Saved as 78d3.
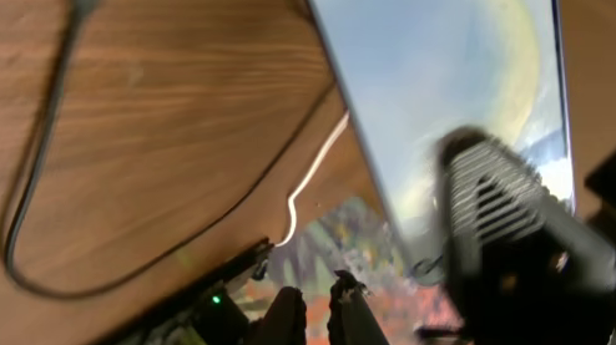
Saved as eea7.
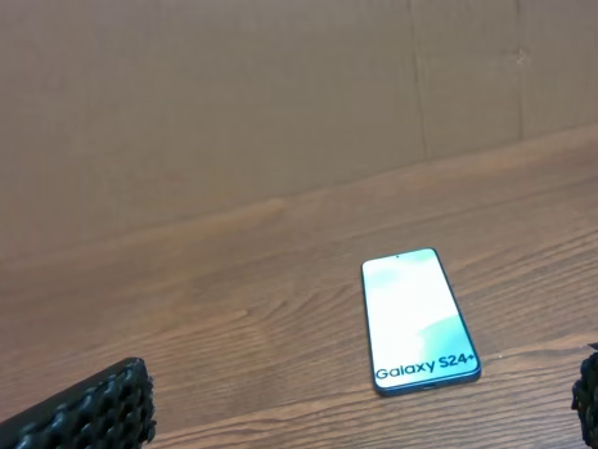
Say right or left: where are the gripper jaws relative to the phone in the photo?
left
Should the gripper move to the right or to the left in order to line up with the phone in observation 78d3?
right
